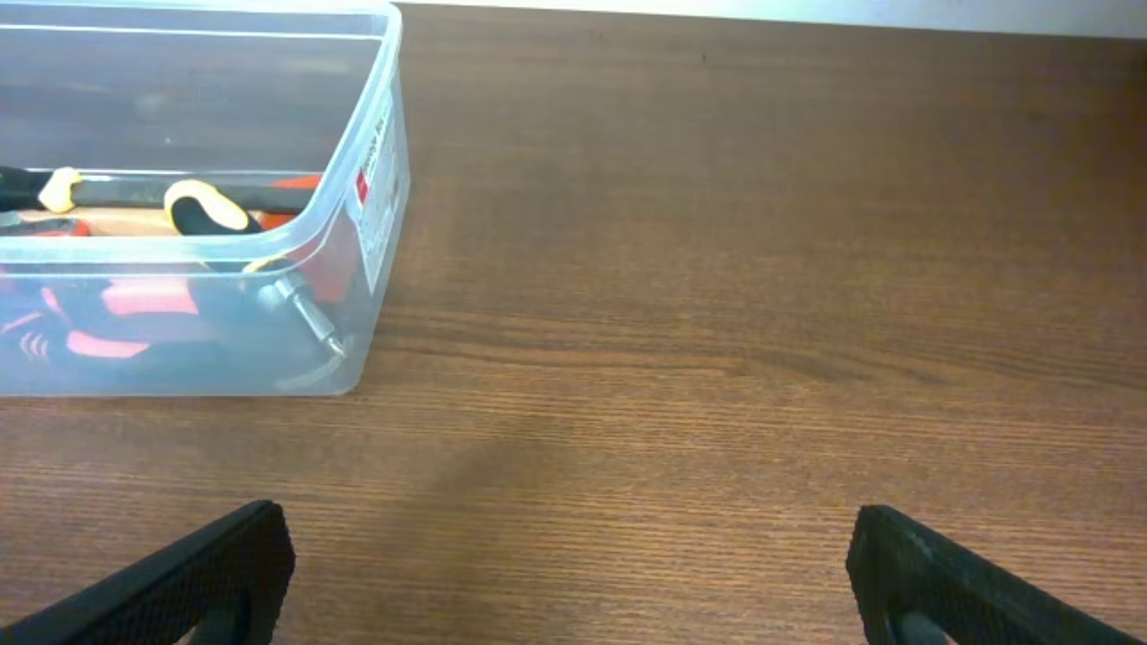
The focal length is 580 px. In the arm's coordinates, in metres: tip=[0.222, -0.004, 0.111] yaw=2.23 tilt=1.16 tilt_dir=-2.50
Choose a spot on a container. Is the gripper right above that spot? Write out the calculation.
Container: pixel (228, 92)
Spot straight below the gripper: below the image
Error right in the image ~ -0.181 m
Error up in the image ~ 0.260 m
Image right, in the arm's axes = (cos(yaw), sin(yaw)) = (cos(2.23), sin(2.23)) = (-0.612, 0.790)
Image up, in the arm's axes = (-sin(yaw), cos(yaw)) = (-0.790, -0.612)
Move = error right * image right + error up * image up = -0.181 * (-0.612, 0.790) + 0.260 * (-0.790, -0.612) = (-0.095, -0.302) m
Target = tip + move = (0.222, -0.004) + (-0.095, -0.302) = (0.127, -0.306) m
Length of the move = sqrt((-0.095)**2 + (-0.302)**2) = 0.317 m
Lined up (within 0.02 m)? 0.317 >= 0.02, so no
